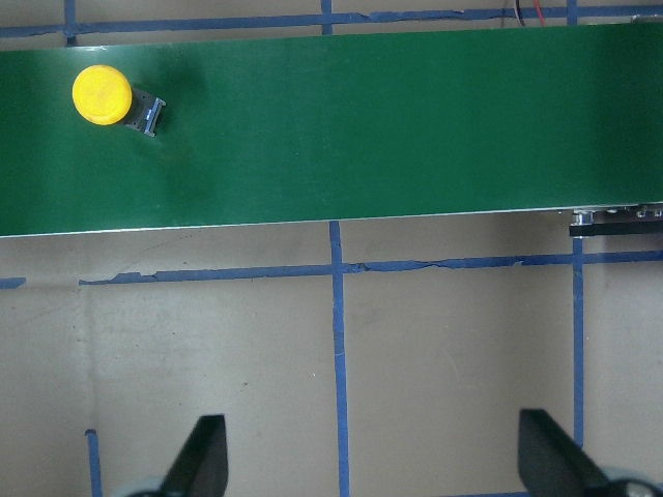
### how far to strafe and how far to raise or lower to aim at the yellow button
18.1 cm left, then 15.0 cm up

### How far forward of the tool tip is the yellow button, along the tool axis?
around 20.3 cm

